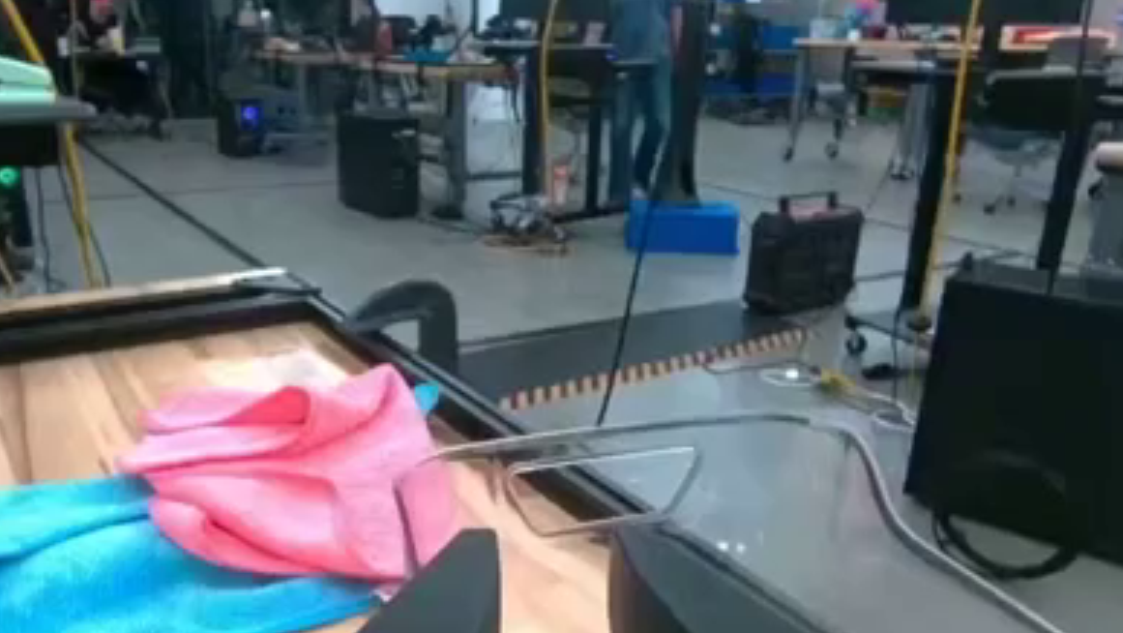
1. If this photo were rotated 360 degrees, which side would the cloth seen at x=42, y=582 be on, left or right?
Left
2. Swinging the camera to the left, is the cloth seen at x=42, y=582 lost from view earlier or later than the middle of the current shot?
Later
